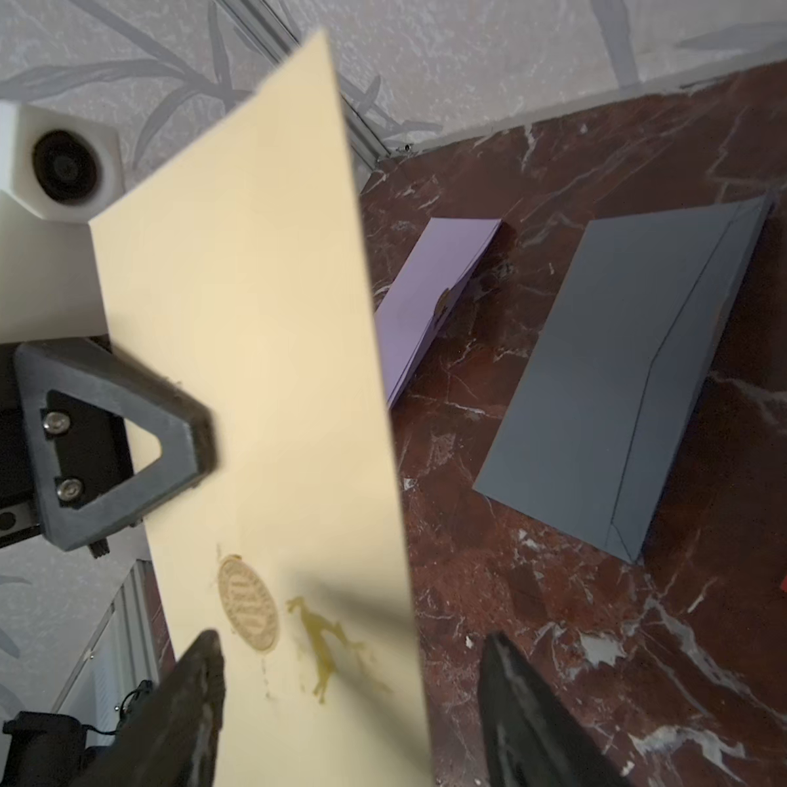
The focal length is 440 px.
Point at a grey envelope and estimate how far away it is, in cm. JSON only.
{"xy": [618, 382], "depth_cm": 28.4}
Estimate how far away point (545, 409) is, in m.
0.313
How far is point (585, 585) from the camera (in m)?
0.252
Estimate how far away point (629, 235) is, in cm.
32.2
